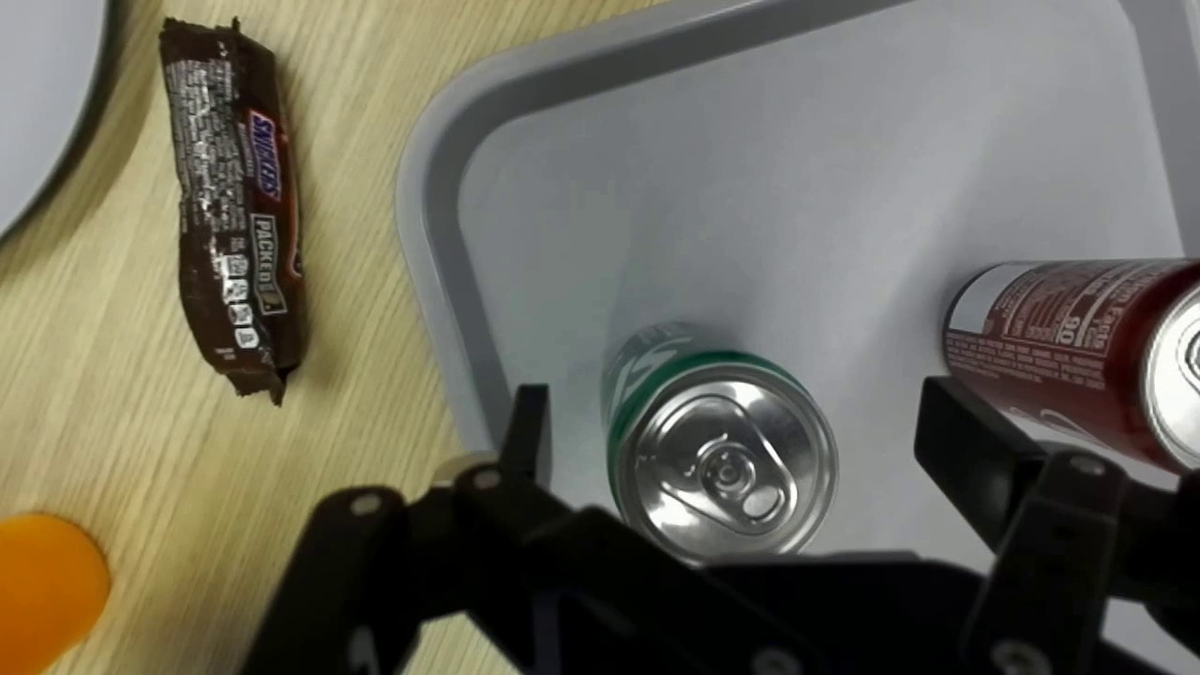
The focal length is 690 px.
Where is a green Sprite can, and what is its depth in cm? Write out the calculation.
Location: (723, 451)
Endpoints: (607, 449), (830, 430)
Apparent span = √((830 - 607)² + (449 - 430)²) = 224 px
True span ≈ 5.7 cm
Distance from the camera = focal length · true span / apparent span = 690 · 5.7 / 224 = 17.6 cm
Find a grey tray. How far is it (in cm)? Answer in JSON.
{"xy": [747, 167], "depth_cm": 26.7}
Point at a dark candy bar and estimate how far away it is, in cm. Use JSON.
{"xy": [239, 223], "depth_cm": 23.7}
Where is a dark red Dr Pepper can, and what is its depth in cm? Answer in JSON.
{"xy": [1072, 334], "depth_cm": 19.6}
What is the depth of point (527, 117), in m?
0.265
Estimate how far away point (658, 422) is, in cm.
17.4
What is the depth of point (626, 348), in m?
0.265
